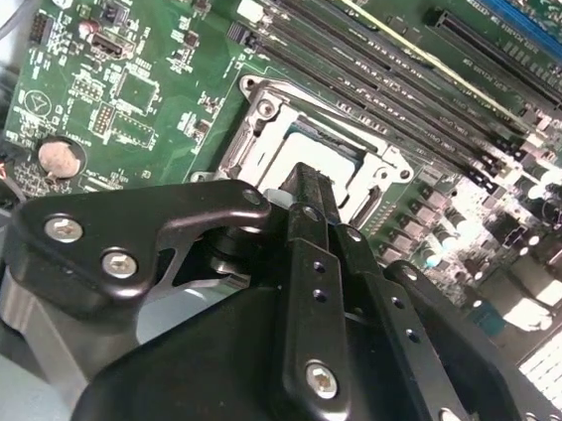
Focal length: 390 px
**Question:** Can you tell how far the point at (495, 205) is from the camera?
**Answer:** 226 millimetres.

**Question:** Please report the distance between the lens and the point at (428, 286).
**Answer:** 116 millimetres.

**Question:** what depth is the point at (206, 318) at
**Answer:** 73 millimetres.

